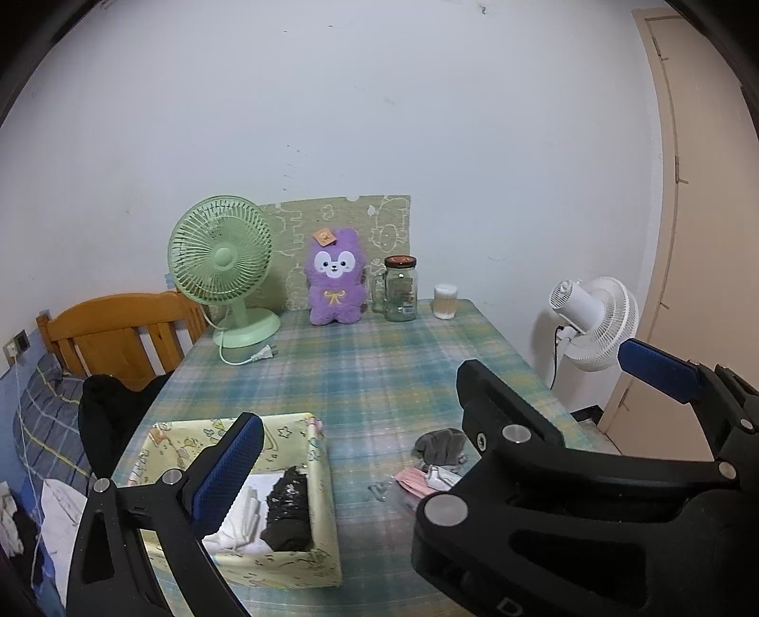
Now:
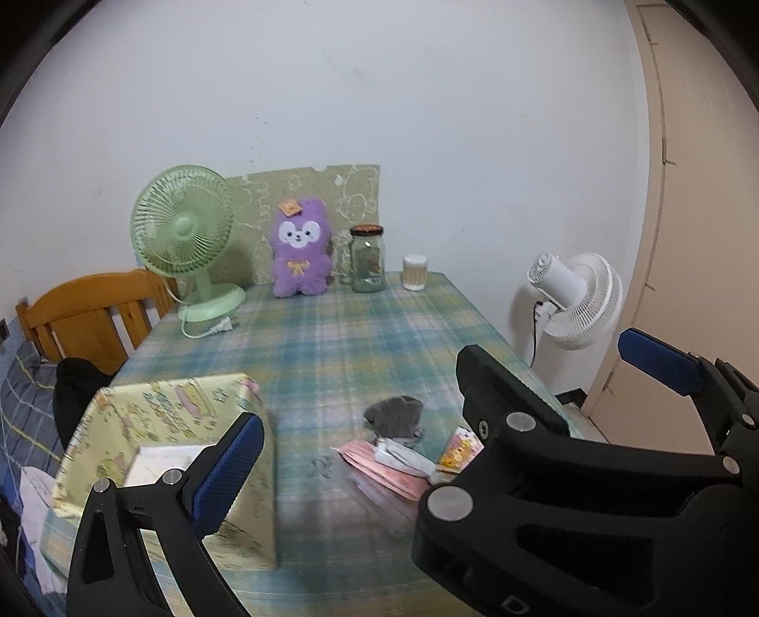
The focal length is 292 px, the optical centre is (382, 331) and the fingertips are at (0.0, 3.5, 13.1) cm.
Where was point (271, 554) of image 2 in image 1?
[339, 572]
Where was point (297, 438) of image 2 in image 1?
[350, 466]
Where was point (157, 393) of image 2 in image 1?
[219, 429]
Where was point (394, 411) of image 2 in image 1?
[443, 442]
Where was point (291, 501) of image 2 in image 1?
[351, 524]
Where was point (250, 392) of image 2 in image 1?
[316, 430]
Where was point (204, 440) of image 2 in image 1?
[263, 470]
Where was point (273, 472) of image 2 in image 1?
[332, 498]
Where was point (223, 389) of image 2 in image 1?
[288, 427]
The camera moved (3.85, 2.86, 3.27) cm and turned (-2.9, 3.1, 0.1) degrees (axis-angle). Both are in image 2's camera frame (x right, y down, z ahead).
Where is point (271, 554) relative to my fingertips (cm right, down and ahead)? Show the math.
Same point in image 1: (339, 572)
Lens distortion: too large to triangulate
Estimated depth: about 16.6 cm
Right of the camera: about -8.7 cm
Down from the camera: about 17.4 cm
Offset = (right, down, depth) - fingertips = (-8.7, 17.4, 16.6) - (0.0, 3.5, 13.1) = (-8.7, 13.9, 3.5) cm
Between the fingers? no
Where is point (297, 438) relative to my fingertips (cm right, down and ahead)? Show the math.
Same point in image 1: (350, 466)
Lens distortion: too large to triangulate
Estimated depth: about 30.1 cm
Right of the camera: about -9.5 cm
Down from the camera: about 11.9 cm
Offset = (right, down, depth) - fingertips = (-9.5, 11.9, 30.1) - (0.0, 3.5, 13.1) = (-9.5, 8.4, 17.0) cm
Between the fingers? no
